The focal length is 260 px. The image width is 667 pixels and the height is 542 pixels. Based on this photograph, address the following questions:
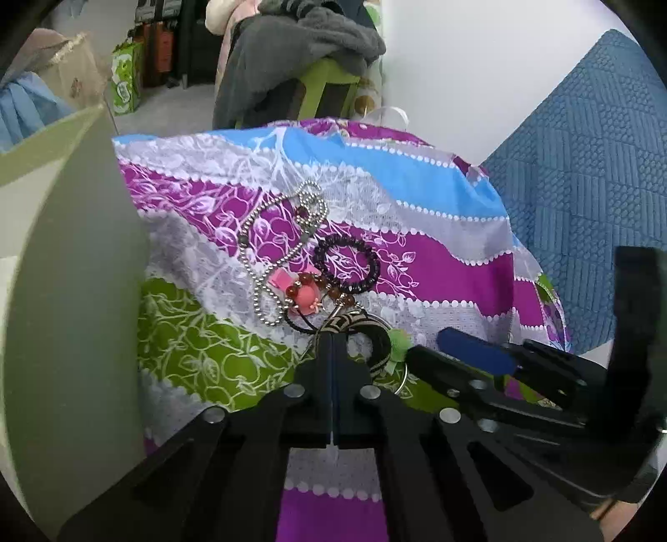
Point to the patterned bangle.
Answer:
(377,334)

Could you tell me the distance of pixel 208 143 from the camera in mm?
189

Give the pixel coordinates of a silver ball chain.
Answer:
[279, 246]

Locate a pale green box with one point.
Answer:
[79, 271]

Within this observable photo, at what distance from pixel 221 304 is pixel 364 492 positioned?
14.0 centimetres

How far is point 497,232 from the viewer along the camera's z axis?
24.8cm

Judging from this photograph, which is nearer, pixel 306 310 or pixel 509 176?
pixel 306 310

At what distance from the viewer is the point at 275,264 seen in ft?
0.538

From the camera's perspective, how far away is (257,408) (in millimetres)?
72

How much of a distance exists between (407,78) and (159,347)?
0.779 m

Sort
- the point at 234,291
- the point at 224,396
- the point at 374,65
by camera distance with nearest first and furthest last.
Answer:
1. the point at 224,396
2. the point at 234,291
3. the point at 374,65

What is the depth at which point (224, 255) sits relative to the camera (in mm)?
158

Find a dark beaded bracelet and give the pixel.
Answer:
[348, 267]

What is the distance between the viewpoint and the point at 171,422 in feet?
0.324

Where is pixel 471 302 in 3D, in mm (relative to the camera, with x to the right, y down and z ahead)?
(125, 25, 203)

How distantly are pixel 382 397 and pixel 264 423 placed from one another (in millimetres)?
39

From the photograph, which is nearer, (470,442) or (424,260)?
(470,442)

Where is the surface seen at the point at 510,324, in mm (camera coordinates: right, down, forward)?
(169, 47, 194)

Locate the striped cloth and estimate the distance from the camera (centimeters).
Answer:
(438, 258), 22.1 centimeters

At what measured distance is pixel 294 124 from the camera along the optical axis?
33.1 centimetres

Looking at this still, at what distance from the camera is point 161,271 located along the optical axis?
0.138m

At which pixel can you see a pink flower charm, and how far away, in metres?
[304,294], 0.157 metres

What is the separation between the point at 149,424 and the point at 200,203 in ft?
0.516
